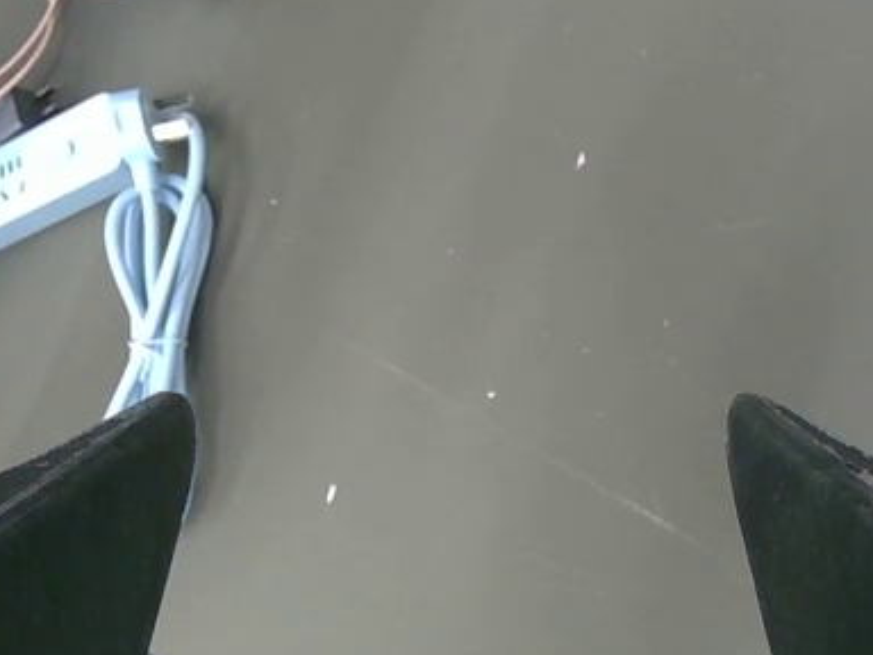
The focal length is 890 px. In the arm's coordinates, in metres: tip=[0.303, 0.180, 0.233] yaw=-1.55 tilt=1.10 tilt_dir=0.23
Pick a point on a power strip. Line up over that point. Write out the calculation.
Power strip: at (64, 167)
Spot straight below the gripper: (675, 438)
Error right in the image: about -0.301 m
Error up in the image: about 0.137 m
Image right, in the arm's axes = (cos(yaw), sin(yaw)) = (cos(-1.55), sin(-1.55)) = (0.021, -1.000)
Image up, in the arm's axes = (-sin(yaw), cos(yaw)) = (1.000, 0.021)
Move = error right * image right + error up * image up = -0.301 * (0.021, -1.000) + 0.137 * (1.000, 0.021) = (0.131, 0.304) m
Target = tip + move = (0.303, 0.180) + (0.131, 0.304) = (0.434, 0.484) m
Length of the move = sqrt(0.131^2 + 0.304^2) = 0.331 m
Lined up to begin with (within 0.02 m)? 0.331 >= 0.02, so no
